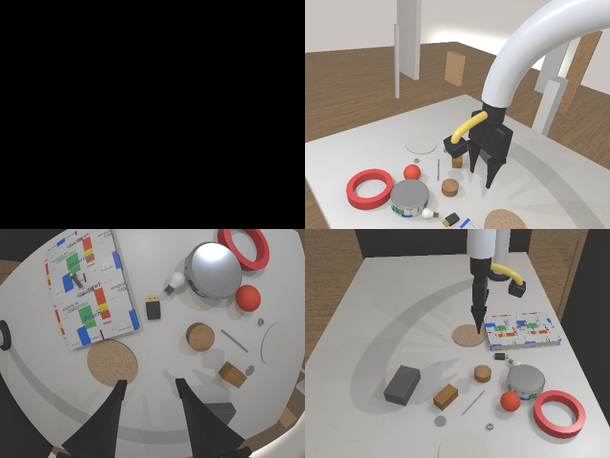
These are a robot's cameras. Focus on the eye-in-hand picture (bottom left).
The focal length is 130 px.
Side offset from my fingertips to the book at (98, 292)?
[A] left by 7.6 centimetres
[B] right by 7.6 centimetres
A
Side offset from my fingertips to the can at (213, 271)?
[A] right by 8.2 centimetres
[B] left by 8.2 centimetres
A
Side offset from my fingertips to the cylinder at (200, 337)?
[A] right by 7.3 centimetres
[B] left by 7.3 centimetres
A
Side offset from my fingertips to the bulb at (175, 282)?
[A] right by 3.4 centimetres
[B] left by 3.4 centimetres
A
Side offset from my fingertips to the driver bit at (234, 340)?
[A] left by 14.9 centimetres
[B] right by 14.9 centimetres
B
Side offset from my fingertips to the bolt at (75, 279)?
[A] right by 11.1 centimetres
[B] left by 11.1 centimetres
B
